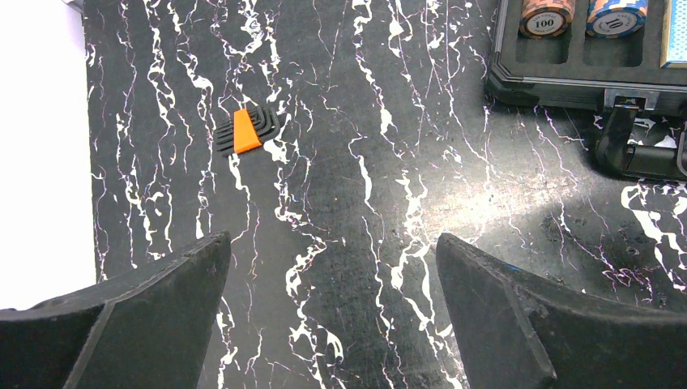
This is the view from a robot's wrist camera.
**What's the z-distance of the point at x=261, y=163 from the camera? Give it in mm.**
The camera is 397 mm from the point at x=261, y=163.

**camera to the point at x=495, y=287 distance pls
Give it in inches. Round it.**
About 4 in.

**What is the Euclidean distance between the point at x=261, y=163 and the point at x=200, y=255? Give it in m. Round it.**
I get 0.29 m.

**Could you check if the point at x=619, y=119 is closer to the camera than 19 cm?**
No

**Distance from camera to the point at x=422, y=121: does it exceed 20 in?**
No

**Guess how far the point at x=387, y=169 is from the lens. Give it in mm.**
Its depth is about 361 mm.

